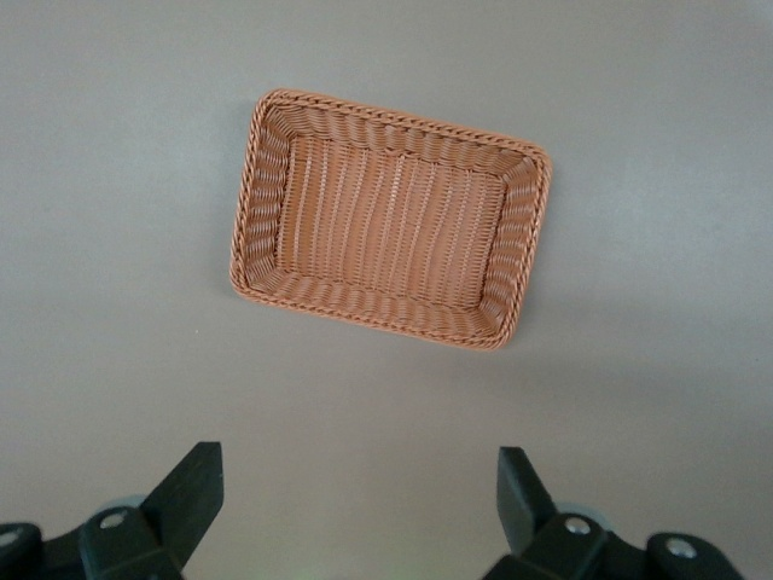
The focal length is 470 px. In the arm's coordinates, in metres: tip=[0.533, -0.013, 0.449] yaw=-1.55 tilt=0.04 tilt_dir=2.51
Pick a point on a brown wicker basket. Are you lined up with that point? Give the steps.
Brown wicker basket: pixel (248, 231)
Spot straight below the gripper: (390, 304)
Error right in the image ~ -0.165 m
Error up in the image ~ 0.093 m
Image right, in the arm's axes = (cos(yaw), sin(yaw)) = (cos(-1.55), sin(-1.55)) = (0.021, -1.000)
Image up, in the arm's axes = (-sin(yaw), cos(yaw)) = (1.000, 0.021)
Move = error right * image right + error up * image up = -0.165 * (0.021, -1.000) + 0.093 * (1.000, 0.021) = (0.090, 0.167) m
New position = tip + move = (0.533, -0.013) + (0.090, 0.167) = (0.623, 0.154) m
Length of the move = sqrt(0.090**2 + 0.167**2) = 0.190 m
Lined up (within 0.02 m)? 0.190 >= 0.02, so no
